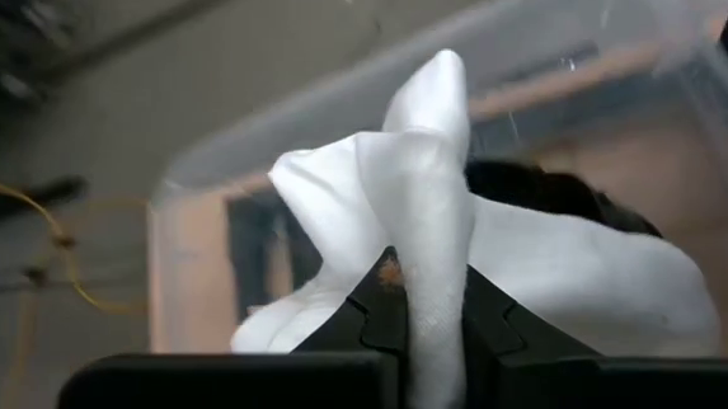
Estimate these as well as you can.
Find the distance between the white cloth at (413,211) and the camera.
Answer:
About 0.096 meters from the camera.
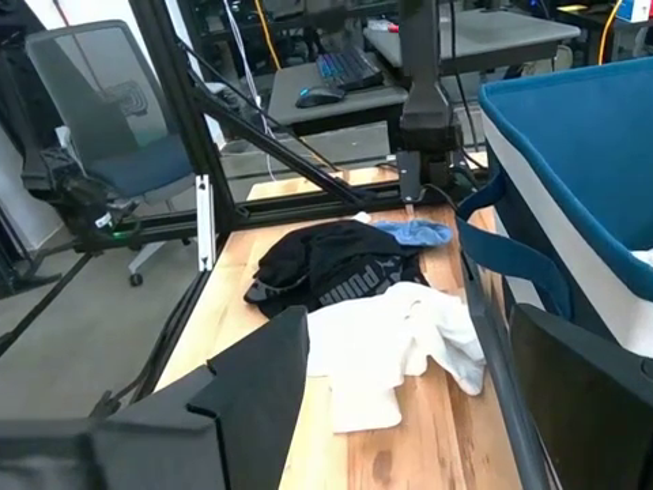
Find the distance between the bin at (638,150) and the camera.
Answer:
About 0.365 meters from the camera.
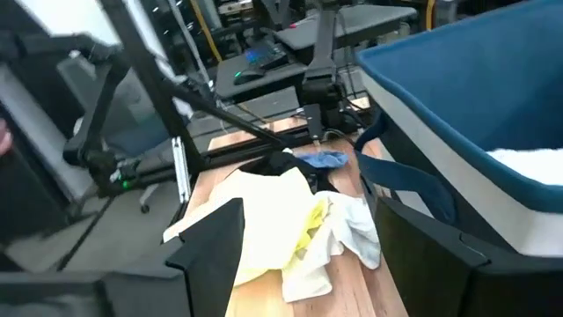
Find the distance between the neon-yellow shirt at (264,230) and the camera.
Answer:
About 0.436 meters from the camera.
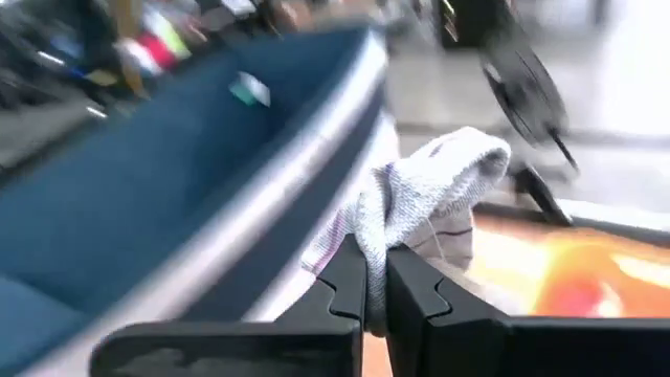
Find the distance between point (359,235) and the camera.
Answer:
About 0.092 meters from the camera.
